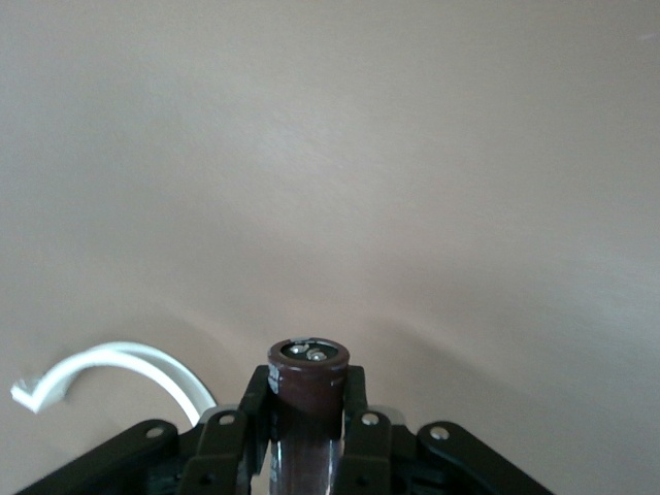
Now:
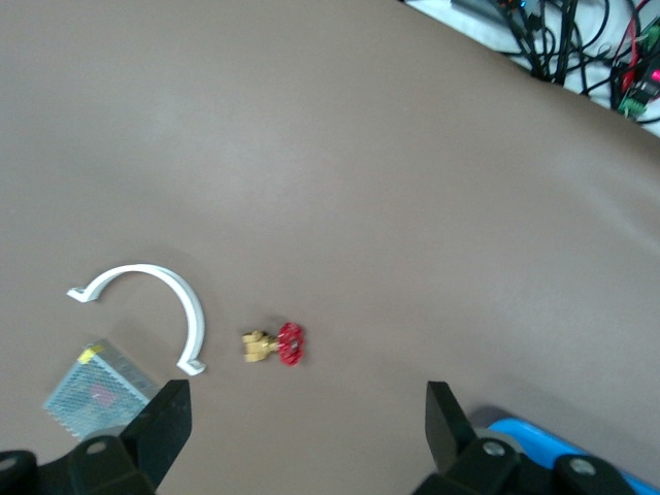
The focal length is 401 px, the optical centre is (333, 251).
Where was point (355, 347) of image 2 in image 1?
out of view
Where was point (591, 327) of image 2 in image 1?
out of view
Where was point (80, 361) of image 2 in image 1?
out of view
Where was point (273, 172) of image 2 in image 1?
[356, 183]
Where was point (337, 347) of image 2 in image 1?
out of view
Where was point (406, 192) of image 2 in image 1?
[641, 221]
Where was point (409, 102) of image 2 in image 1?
out of view
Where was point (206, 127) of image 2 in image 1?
[230, 100]
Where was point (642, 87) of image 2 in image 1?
out of view
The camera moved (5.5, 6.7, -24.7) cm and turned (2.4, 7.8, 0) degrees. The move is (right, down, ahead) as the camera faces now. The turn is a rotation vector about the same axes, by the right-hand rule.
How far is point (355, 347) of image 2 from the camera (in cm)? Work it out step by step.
In image 1: out of view, so can't triangulate
Depth by eye ≈ 51.3 cm
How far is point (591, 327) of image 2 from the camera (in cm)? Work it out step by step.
In image 1: out of view, so can't triangulate
Depth by eye ≈ 49.2 cm
